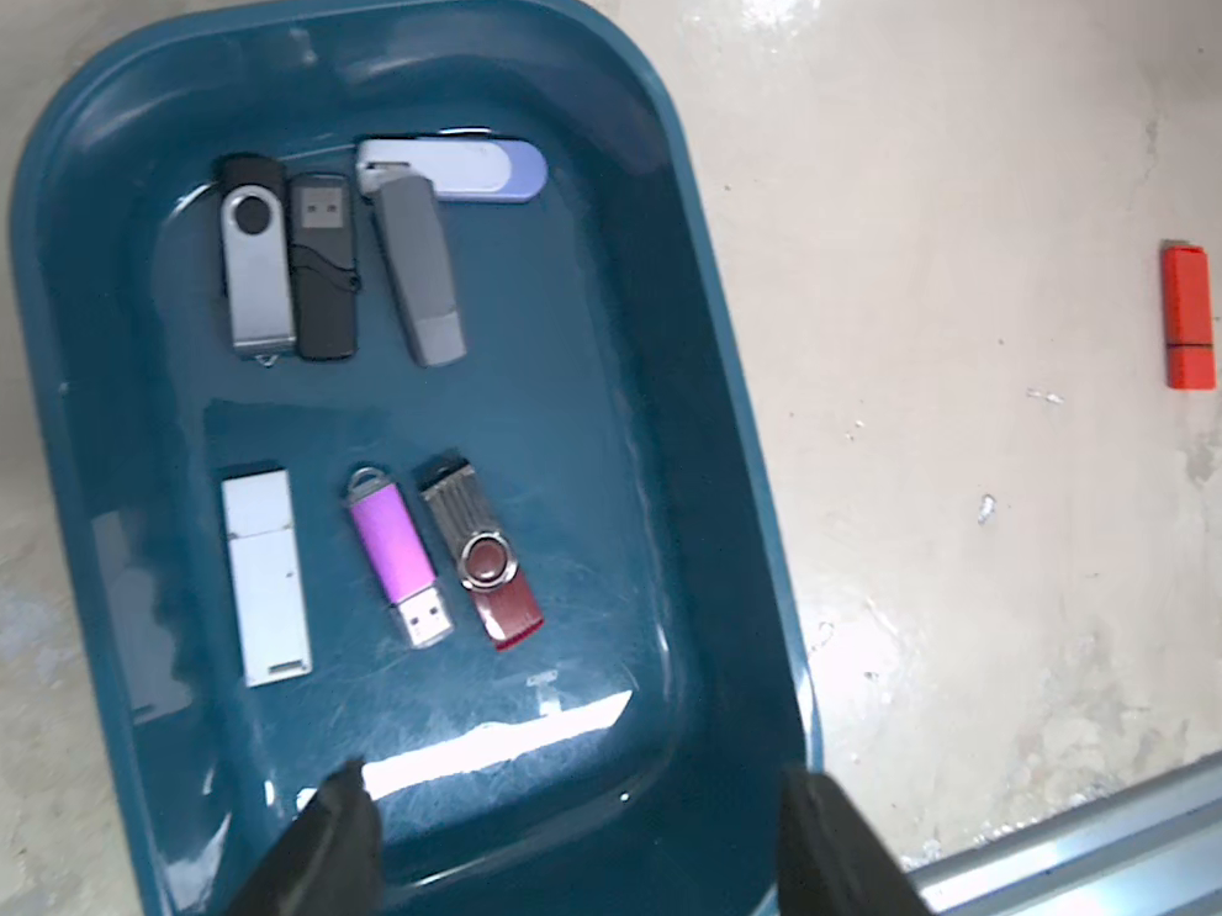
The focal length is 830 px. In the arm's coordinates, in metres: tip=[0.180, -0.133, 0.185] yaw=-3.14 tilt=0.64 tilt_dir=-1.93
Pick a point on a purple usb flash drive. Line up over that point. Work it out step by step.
Purple usb flash drive: at (380, 512)
Spot straight below the gripper: (452, 592)
Gap right in the image ≈ -0.023 m
Gap up in the image ≈ 0.024 m
Image right, in the arm's axes = (cos(yaw), sin(yaw)) = (cos(-3.14), sin(-3.14)) = (-1.000, -0.002)
Image up, in the arm's axes = (-sin(yaw), cos(yaw)) = (0.002, -1.000)
Move = gap right × image right + gap up × image up = -0.023 × (-1.000, -0.002) + 0.024 × (0.002, -1.000) = (0.023, -0.024) m
New position = tip + move = (0.180, -0.133) + (0.023, -0.024) = (0.203, -0.157) m
Length of the move = √(0.023² + (-0.024)²) = 0.033 m
Already lined up (within 0.02 m)? 0.033 ≥ 0.02, so no
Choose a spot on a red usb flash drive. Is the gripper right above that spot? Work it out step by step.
Red usb flash drive: at (1185, 260)
Spot straight below the gripper: (452, 592)
Gap right in the image ≈ 0.293 m
Gap up in the image ≈ 0.112 m
Image right, in the arm's axes = (cos(yaw), sin(yaw)) = (cos(-3.14), sin(-3.14)) = (-1.000, -0.002)
Image up, in the arm's axes = (-sin(yaw), cos(yaw)) = (0.002, -1.000)
Move = gap right × image right + gap up × image up = 0.293 × (-1.000, -0.002) + 0.112 × (0.002, -1.000) = (-0.293, -0.113) m
New position = tip + move = (0.180, -0.133) + (-0.293, -0.113) = (-0.113, -0.246) m
Length of the move = √((-0.293)² + (-0.113)²) = 0.314 m
Lined up (within 0.02 m)? 0.314 ≥ 0.02, so no
